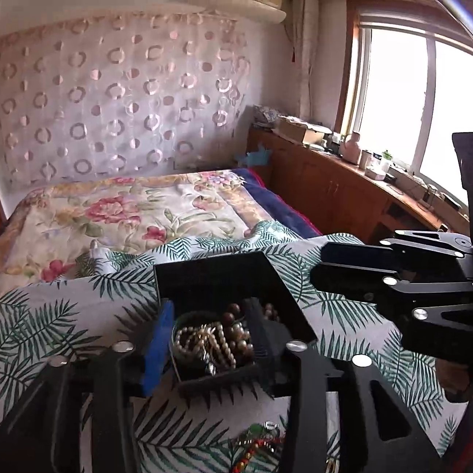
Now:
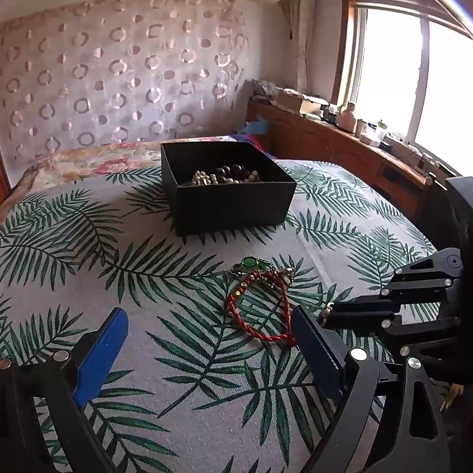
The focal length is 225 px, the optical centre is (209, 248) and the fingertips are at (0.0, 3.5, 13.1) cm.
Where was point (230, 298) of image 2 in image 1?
[235, 468]
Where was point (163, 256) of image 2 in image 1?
[167, 423]
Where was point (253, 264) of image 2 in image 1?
[258, 431]
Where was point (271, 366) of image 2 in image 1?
out of view
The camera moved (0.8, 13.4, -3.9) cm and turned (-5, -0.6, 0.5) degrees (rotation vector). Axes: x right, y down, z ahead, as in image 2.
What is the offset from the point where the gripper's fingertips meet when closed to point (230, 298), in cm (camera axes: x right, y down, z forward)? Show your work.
In image 1: (235, 468)
Lens distortion: too large to triangulate
Depth by eye ≈ 17.0 cm
Right of the camera = (x − centre x) × depth ÷ focal length = (230 − 209) × 17.0 ÷ 225 = 1.6 cm
Down from the camera = (y − centre y) × depth ÷ focal length = (298 − 248) × 17.0 ÷ 225 = 3.8 cm
From the fingertips = (right, down, depth) − fingertips = (1.6, 3.8, 17.0) − (0.0, 3.5, 13.1) = (1.6, 0.3, 3.9) cm
Is that point where the fingertips would close? no
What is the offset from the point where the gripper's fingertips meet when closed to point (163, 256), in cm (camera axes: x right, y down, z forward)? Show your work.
In image 1: (167, 423)
Lens distortion: too large to triangulate
Depth by eye ≈ 20.3 cm
Right of the camera ≈ -4.3 cm
Down from the camera ≈ 0.7 cm
From the fingertips = (right, down, depth) − fingertips = (-4.3, 0.7, 20.3) − (0.0, 3.5, 13.1) = (-4.3, -2.8, 7.2) cm
Is that point where the fingertips would close? no
